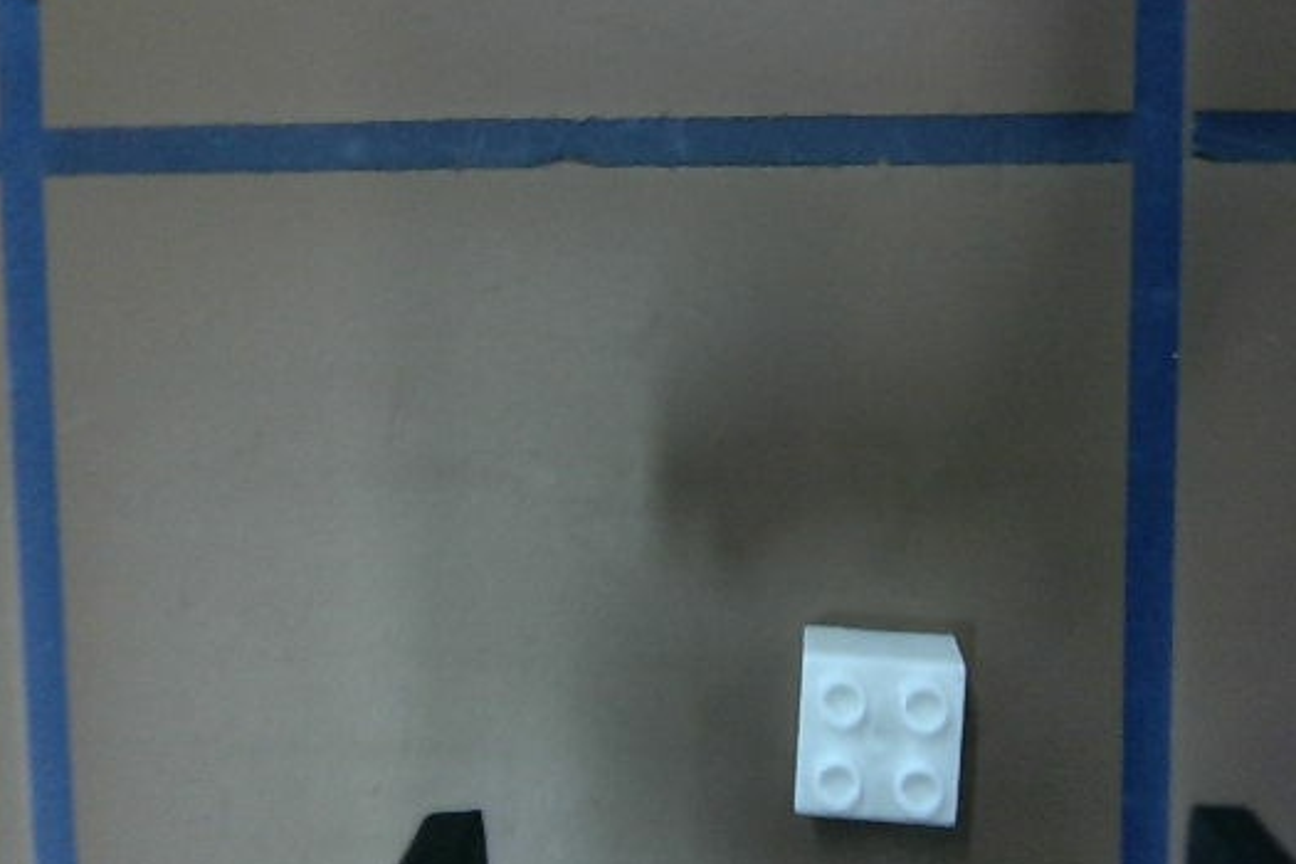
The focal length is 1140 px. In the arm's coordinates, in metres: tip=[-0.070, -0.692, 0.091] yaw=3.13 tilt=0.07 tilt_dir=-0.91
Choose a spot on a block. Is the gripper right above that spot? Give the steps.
Block: pixel (882, 702)
Spot straight below the gripper: (835, 687)
Gap right in the picture: about 0.009 m
Gap up in the picture: about -0.003 m
Picture right, in the arm's axes = (cos(yaw), sin(yaw)) = (cos(3.13), sin(3.13)) = (-1.000, 0.012)
Picture up, in the arm's axes = (-sin(yaw), cos(yaw)) = (-0.012, -1.000)
Move = gap right * picture right + gap up * picture up = 0.009 * (-1.000, 0.012) + (-0.003) * (-0.012, -1.000) = (-0.009, 0.003) m
Goal = tip + move = (-0.070, -0.692) + (-0.009, 0.003) = (-0.079, -0.689) m
Distance to move = sqrt((-0.009)^2 + 0.003^2) = 0.009 m
Lined up (within 0.02 m)? 0.009 < 0.02, so yes
